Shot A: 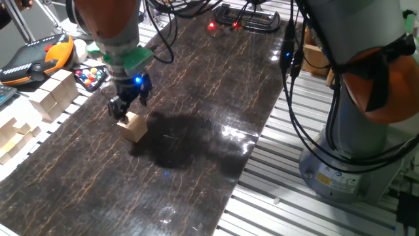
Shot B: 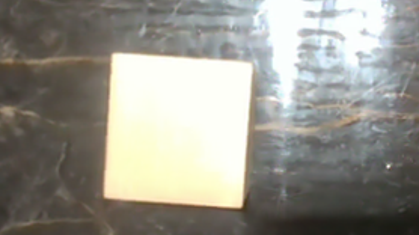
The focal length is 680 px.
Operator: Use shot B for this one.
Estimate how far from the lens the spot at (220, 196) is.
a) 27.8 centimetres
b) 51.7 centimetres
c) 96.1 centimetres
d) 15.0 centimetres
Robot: a) 27.8 centimetres
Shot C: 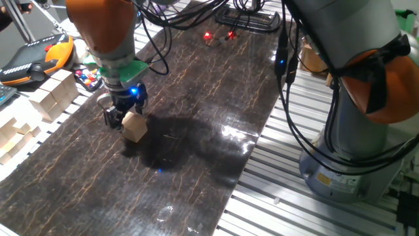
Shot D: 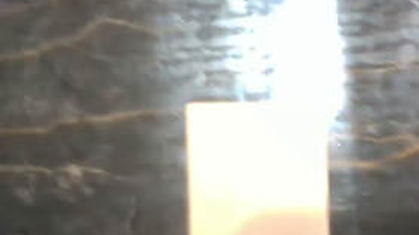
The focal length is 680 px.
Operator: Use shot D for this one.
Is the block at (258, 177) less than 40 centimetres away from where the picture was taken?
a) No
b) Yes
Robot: b) Yes
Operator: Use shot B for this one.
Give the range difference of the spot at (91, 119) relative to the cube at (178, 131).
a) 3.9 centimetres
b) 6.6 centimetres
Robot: b) 6.6 centimetres
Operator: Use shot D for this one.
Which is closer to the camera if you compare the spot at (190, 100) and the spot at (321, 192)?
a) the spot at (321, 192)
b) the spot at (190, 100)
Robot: a) the spot at (321, 192)
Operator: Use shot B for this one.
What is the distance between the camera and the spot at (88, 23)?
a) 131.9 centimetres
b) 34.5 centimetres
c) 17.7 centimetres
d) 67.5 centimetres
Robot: b) 34.5 centimetres
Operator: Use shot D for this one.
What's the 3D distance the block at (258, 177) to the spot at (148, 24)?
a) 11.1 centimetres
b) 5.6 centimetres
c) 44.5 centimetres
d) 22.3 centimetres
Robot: a) 11.1 centimetres
